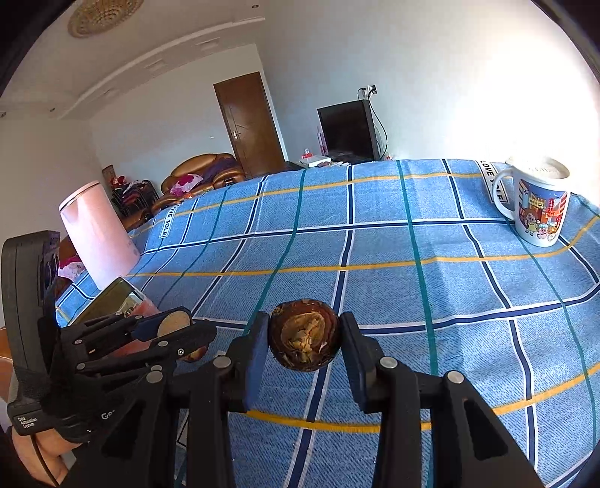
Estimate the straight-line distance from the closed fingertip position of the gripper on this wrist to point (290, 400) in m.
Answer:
0.06

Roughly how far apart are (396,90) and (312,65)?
1261mm

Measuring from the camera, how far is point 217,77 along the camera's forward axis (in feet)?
9.84

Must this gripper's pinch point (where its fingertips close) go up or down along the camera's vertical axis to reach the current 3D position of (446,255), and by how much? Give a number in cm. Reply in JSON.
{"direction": "up", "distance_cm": 4.0}

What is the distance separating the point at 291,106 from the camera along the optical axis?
113.80 inches

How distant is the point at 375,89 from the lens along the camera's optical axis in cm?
122.2

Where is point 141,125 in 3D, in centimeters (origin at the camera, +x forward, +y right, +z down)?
(288.1, -290.9, -240.4)

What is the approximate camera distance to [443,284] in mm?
179

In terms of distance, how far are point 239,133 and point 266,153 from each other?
0.67 metres

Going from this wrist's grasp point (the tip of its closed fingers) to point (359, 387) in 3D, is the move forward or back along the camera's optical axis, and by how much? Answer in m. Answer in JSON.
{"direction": "back", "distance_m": 0.058}

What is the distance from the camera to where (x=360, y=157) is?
154.9 cm

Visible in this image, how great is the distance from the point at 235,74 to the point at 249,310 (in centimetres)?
463.0

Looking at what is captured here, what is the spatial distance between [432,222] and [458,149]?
1026 millimetres

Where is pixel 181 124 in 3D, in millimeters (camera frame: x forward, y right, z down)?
(3184, -2171, -2403)

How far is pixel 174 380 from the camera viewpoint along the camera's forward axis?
6.7 centimetres

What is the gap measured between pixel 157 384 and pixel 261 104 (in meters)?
4.66

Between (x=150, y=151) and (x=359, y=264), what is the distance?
4525mm

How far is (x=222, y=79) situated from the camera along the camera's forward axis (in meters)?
3.06

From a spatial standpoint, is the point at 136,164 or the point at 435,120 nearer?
the point at 435,120

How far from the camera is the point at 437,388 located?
6.4cm

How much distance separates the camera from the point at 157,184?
351.6 cm

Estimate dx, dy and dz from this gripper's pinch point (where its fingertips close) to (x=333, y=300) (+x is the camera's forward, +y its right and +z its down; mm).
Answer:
(78, 27, 2)

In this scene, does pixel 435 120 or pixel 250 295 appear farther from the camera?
pixel 435 120

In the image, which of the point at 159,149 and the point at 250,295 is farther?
the point at 159,149

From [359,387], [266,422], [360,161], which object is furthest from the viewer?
[360,161]

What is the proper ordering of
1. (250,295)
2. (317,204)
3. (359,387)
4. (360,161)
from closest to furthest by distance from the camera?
1. (359,387)
2. (250,295)
3. (317,204)
4. (360,161)

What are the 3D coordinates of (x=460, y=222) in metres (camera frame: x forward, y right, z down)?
(0.247, 0.205, -0.047)
